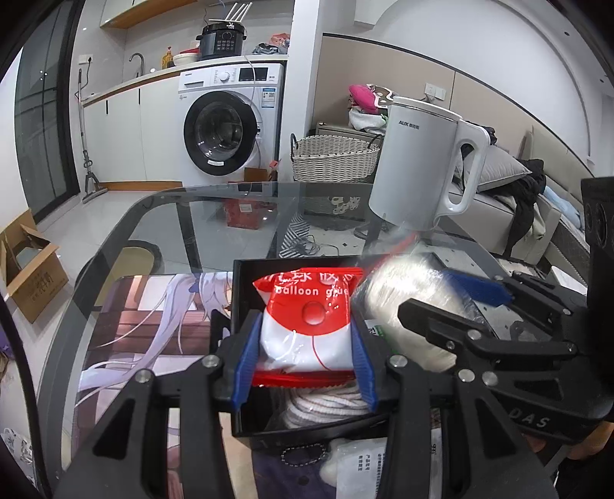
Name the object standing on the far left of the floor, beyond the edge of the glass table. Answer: It is an open brown cardboard box.
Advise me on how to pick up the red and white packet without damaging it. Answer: Grip it gently by its sides and avoid squeezing hard, so that the soft packaging doesn't burst.
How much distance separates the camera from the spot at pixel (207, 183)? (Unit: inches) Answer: It's about 51.8 inches away.
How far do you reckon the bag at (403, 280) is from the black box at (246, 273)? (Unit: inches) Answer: Estimated: 4.2 inches.
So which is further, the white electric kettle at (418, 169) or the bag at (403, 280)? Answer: It would be the white electric kettle.
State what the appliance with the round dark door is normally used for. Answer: It is normally used for washing clothes.
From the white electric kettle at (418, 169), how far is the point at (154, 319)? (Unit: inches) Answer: 16.4 inches or so.
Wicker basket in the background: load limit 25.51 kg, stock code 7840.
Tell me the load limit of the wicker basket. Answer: The wicker basket's load limit is 25.51 kg.
